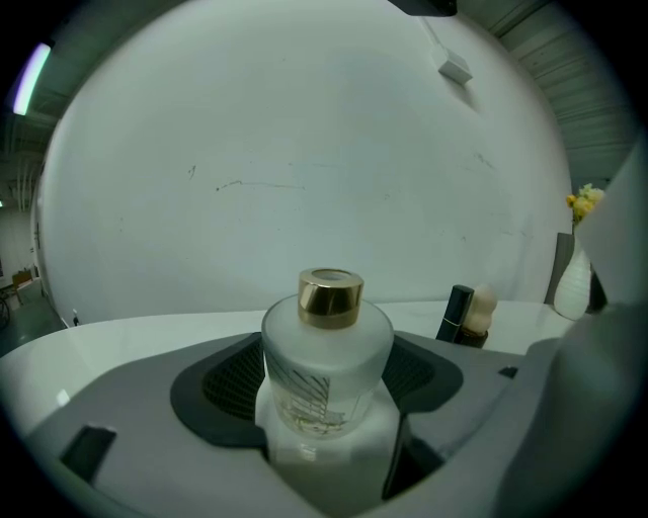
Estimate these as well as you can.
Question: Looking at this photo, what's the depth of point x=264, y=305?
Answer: 22.9 centimeters.

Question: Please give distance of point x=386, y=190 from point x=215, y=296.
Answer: 32.3 centimeters.

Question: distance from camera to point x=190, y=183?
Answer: 18.3 centimeters.

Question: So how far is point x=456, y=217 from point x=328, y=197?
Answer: 24.2 centimeters.

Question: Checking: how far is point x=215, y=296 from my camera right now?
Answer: 22.0 centimeters.

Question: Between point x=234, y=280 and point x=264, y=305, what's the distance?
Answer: 6.1 centimeters.

